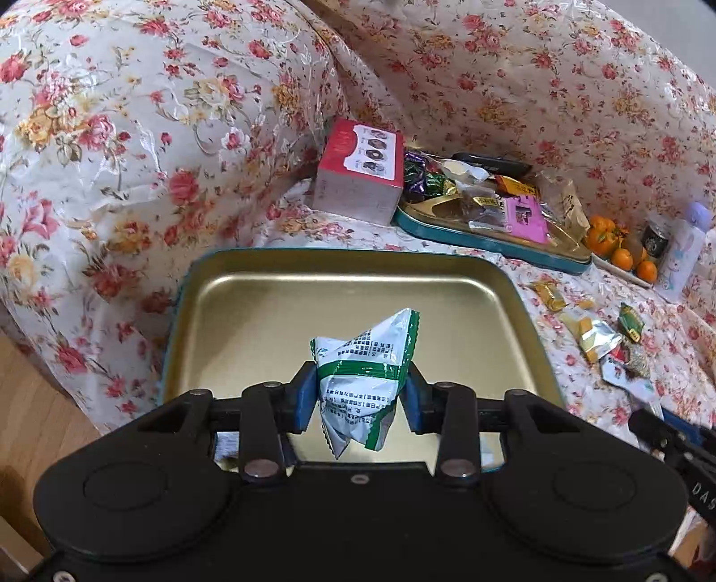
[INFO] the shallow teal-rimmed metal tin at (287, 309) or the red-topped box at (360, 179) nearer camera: the shallow teal-rimmed metal tin
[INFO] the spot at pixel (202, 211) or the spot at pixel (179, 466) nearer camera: the spot at pixel (179, 466)
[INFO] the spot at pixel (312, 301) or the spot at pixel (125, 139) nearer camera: the spot at pixel (125, 139)
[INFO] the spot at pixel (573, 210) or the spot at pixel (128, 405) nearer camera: the spot at pixel (128, 405)
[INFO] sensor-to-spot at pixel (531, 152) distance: 0.474 m
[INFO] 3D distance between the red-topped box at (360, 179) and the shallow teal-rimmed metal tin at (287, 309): 0.169 m
